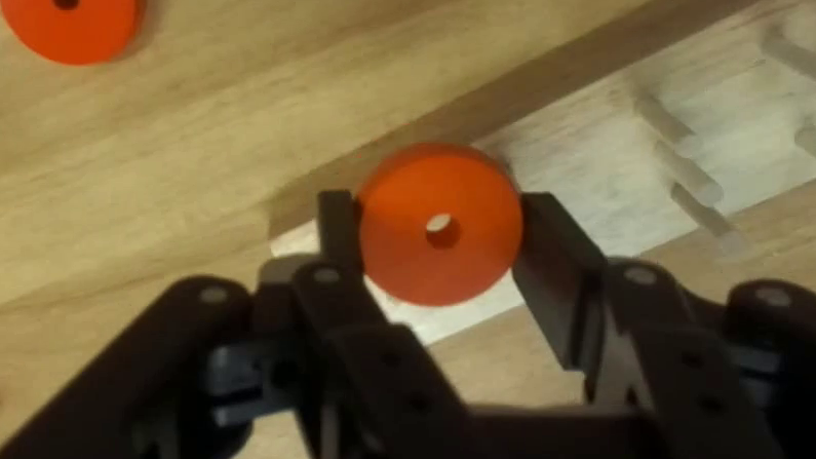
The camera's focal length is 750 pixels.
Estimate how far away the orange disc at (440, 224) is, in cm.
16.8
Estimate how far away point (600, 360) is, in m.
0.124
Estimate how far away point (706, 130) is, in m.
0.197
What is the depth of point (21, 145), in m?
0.221
